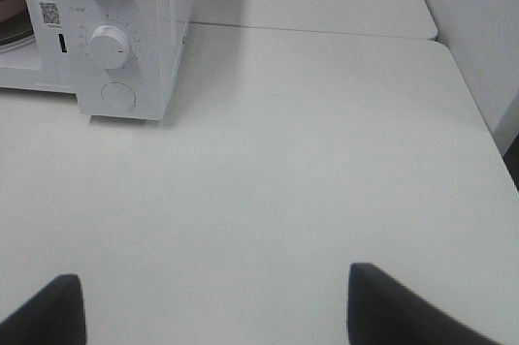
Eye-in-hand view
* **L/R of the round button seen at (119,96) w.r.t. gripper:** Left
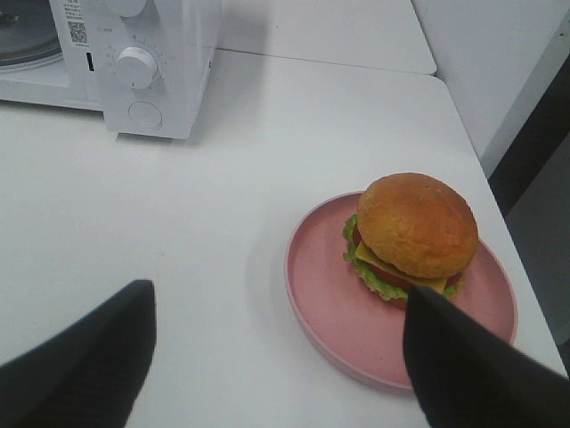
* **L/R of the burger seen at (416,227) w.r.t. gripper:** Right
